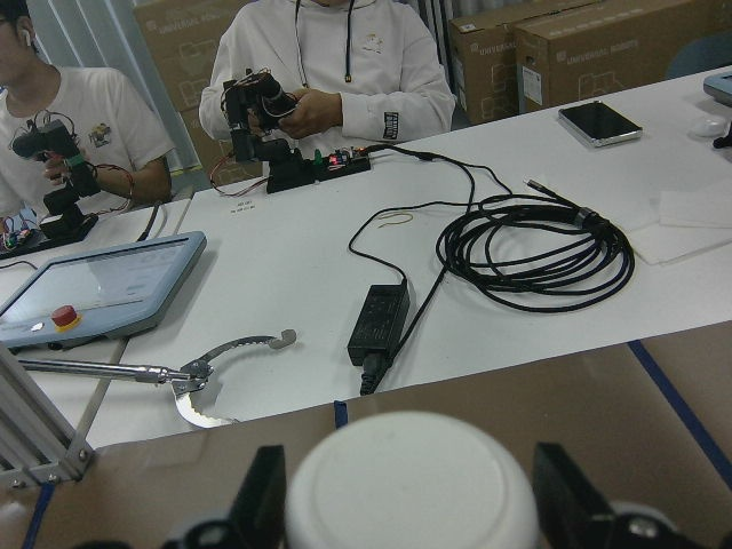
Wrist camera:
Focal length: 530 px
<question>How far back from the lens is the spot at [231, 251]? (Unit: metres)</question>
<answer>around 0.828 m</answer>
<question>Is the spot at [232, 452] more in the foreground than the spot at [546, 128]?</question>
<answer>yes</answer>
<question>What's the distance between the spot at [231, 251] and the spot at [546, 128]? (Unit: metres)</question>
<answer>around 0.578 m</answer>
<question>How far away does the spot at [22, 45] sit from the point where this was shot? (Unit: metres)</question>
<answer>around 1.123 m</answer>
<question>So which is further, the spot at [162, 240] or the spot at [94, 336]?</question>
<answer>the spot at [162, 240]</answer>
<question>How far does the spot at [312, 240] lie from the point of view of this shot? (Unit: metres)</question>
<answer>around 0.795 m</answer>
